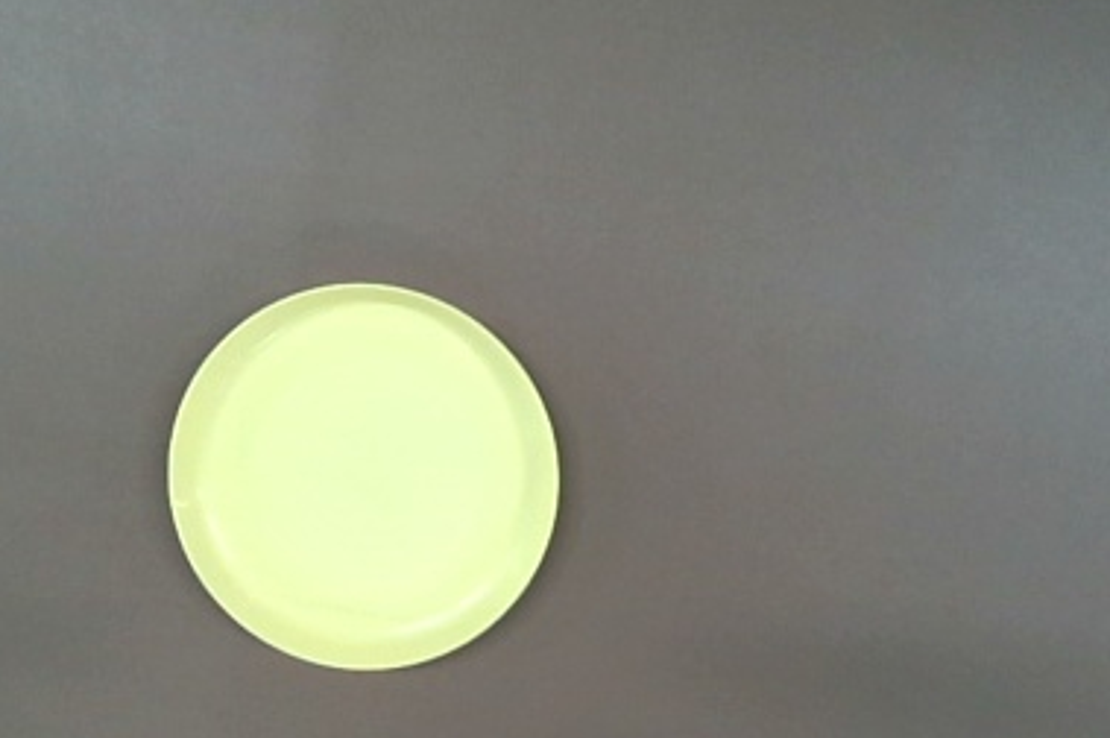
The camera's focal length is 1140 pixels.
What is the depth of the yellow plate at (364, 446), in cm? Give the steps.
Actual size ~ 18.6 cm
Opposite edges: (171, 477), (557, 477)
Size in the image = 557 - 171 = 386 px
Depth = focal length * actual size / size in the image = 1140 * 18.6 / 386 = 54.9 cm
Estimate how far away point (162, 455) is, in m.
0.558
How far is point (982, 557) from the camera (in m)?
0.554
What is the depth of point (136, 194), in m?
0.536
